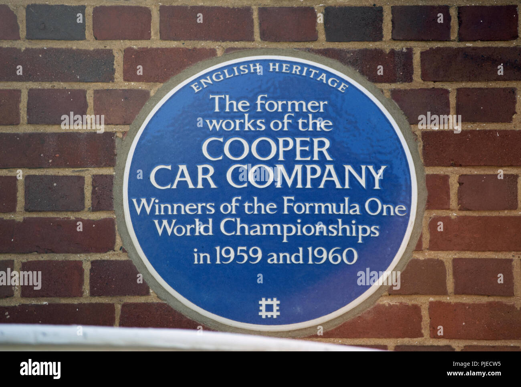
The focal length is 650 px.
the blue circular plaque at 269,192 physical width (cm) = 51.5
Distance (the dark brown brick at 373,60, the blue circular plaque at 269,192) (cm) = 28.9
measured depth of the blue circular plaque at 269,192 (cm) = 109.2
